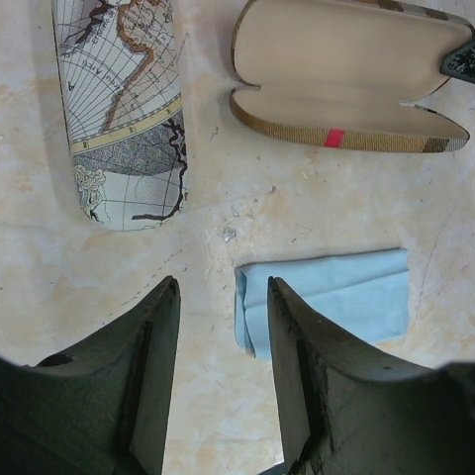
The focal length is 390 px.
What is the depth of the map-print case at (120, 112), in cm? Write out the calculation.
Actual size ~ 5.8 cm
Opposite edges: (66, 118), (180, 106)
Apparent size = sqrt((180 - 66)**2 + (118 - 106)**2) = 115 px
Distance = focal length * actual size / apparent size = 390 * 5.8 / 115 = 19.7 cm
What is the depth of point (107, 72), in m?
0.187
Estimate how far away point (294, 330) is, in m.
0.095
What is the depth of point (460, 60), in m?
0.245
